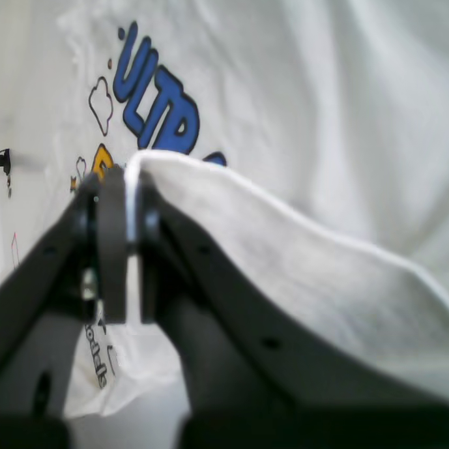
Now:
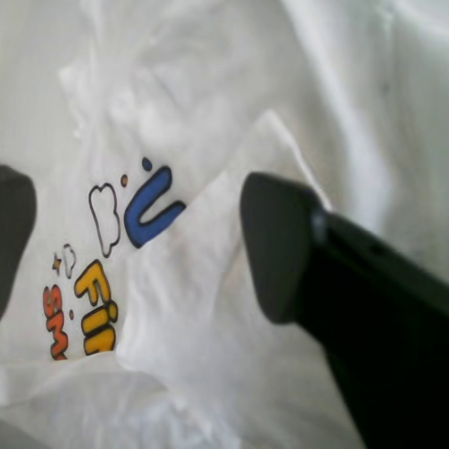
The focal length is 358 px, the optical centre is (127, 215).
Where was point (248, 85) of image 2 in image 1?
out of view
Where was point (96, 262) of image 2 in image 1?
[100, 146]
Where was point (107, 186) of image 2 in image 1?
[100, 80]
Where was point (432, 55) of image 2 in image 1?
out of view
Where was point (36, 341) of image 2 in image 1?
hidden
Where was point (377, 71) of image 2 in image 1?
out of view
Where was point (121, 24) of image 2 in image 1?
out of view
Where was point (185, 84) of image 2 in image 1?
out of view
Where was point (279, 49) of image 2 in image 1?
out of view
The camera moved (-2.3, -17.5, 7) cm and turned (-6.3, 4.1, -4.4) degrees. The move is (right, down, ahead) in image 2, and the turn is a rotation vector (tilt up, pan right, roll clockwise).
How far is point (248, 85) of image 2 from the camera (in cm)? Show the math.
In image 1: out of view, so can't triangulate
Depth ≈ 18.9 cm
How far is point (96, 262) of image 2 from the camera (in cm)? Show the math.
In image 1: (100, 146)
Lens distortion: small
Corrected for the turn = (100, 146) rotated by (6.3, -4.1, 4.4) degrees = (80, 100)
Shift in y = 100 - 262 = -162 px
Pixels from centre = 100 - 215 = -115 px
Depth = (focal length · move down - pixels from centre · move ahead) / shift = (358 · (-17.5) - (-115) · 7) / (-162) = (-6265 - (-805)) / (-162) = -5460 / (-162) = 33.7 cm
